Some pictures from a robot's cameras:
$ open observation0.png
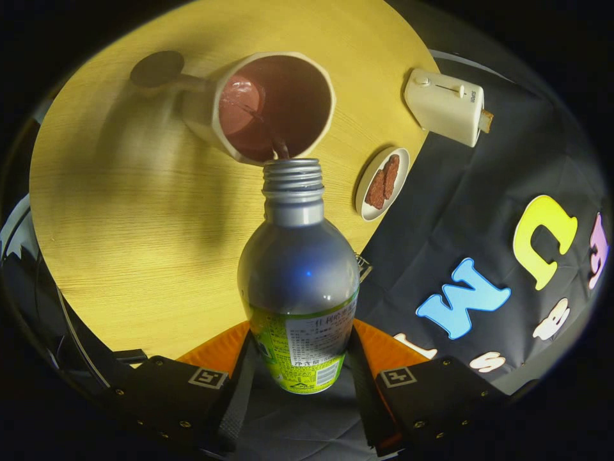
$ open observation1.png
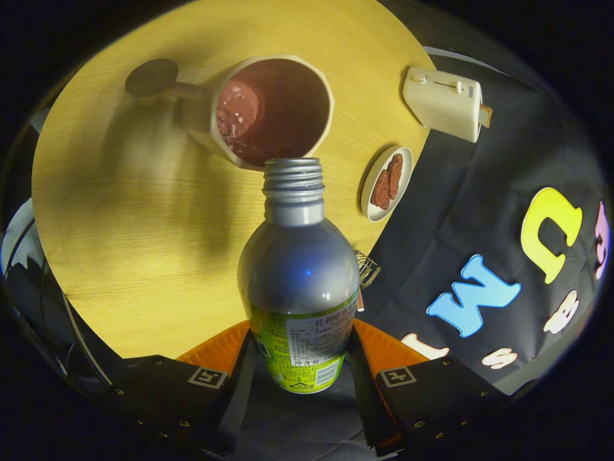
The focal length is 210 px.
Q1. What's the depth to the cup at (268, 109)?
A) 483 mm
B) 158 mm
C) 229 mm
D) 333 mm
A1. B

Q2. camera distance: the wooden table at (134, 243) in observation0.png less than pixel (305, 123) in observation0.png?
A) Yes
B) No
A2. B

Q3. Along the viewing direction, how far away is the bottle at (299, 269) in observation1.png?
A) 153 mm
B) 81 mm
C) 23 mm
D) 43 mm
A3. B

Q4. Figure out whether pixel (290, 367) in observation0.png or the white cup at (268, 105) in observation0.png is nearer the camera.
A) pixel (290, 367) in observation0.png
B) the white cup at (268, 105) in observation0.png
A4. A

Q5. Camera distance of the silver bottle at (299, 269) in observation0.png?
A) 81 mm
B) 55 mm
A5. A

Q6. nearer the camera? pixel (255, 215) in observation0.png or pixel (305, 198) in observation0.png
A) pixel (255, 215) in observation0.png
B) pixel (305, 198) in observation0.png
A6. B

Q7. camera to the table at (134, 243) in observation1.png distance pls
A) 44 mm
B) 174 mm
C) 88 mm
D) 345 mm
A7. B

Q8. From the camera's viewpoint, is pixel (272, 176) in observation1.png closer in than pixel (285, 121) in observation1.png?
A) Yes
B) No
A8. A

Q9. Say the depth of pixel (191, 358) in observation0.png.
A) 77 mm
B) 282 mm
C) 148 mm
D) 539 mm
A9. A

